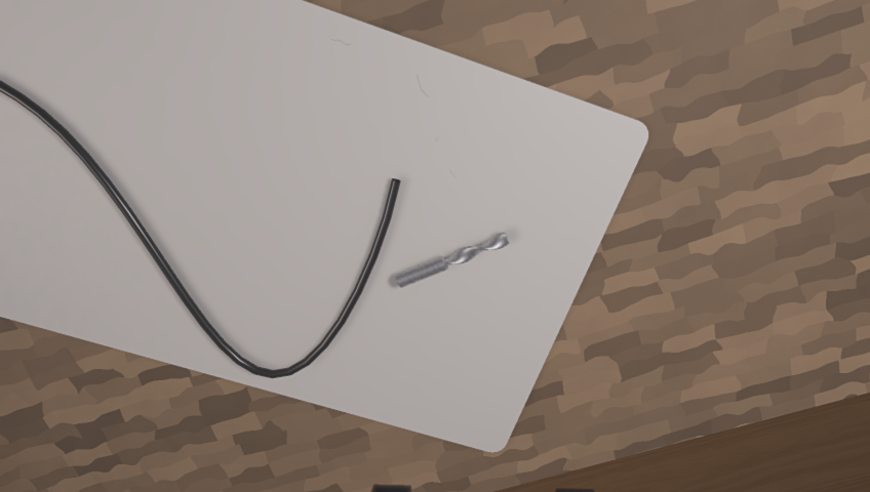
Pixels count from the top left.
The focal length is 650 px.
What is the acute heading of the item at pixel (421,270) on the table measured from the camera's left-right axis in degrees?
23
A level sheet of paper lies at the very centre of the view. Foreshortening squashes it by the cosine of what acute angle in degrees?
21
